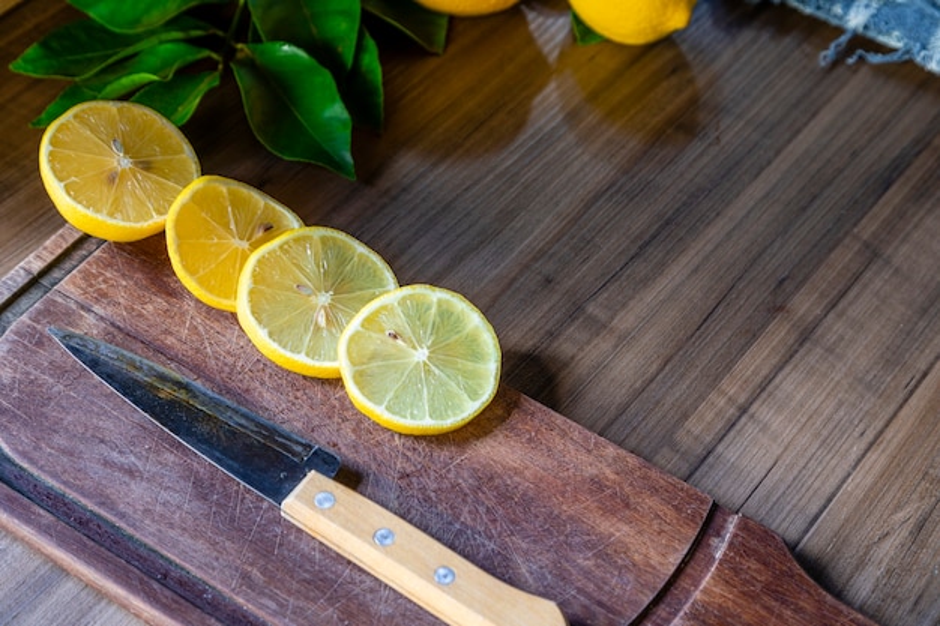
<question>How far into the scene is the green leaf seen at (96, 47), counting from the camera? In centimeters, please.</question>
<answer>70.7 cm.</answer>
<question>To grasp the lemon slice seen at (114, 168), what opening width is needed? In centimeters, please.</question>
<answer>5.6 cm.</answer>
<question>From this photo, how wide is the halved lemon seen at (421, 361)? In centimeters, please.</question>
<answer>5.6 cm.</answer>
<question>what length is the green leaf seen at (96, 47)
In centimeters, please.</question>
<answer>8.2 cm.</answer>
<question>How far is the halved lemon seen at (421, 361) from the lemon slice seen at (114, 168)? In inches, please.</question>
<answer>5.6 in.</answer>
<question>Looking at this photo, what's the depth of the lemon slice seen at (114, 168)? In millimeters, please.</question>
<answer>641 mm.</answer>
